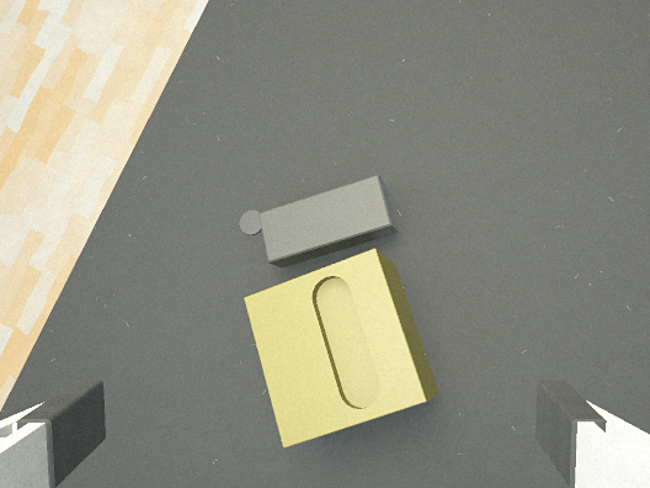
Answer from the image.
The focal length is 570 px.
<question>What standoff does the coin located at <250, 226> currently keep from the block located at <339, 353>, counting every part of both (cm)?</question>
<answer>6</answer>
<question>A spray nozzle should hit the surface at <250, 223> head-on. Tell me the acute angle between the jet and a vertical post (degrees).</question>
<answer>0</answer>
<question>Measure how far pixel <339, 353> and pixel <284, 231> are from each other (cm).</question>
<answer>10</answer>
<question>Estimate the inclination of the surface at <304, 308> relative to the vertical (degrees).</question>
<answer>90</answer>
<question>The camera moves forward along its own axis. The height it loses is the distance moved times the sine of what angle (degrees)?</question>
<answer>69</answer>
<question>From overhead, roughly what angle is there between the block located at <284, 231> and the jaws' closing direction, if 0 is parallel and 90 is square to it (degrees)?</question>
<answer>14</answer>
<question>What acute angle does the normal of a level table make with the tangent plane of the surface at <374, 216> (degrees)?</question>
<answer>90</answer>
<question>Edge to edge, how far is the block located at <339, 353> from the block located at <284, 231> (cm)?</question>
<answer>2</answer>
